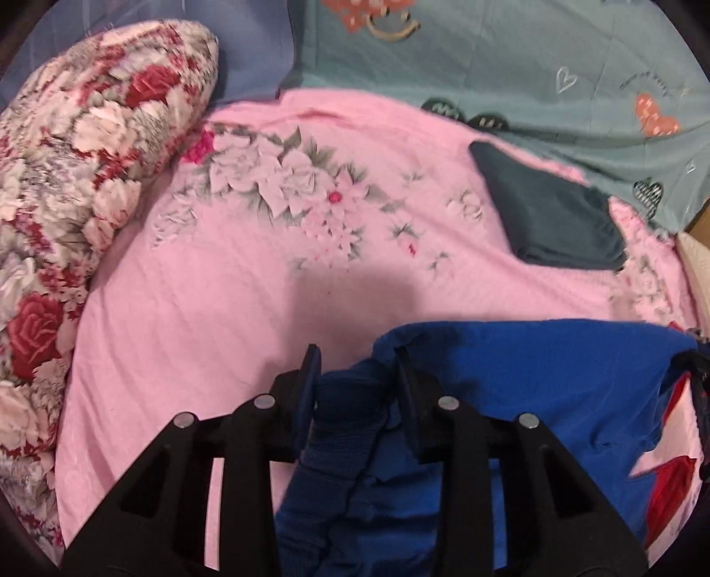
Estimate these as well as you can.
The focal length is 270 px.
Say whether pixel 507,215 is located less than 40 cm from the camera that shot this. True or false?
True.
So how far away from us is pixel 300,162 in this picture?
27.4 cm.
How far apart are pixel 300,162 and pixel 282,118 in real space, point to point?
9.8 cm.
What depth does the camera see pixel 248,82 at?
29.4 cm.
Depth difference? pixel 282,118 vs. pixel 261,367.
13.9 cm.
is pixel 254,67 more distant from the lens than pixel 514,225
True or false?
True.
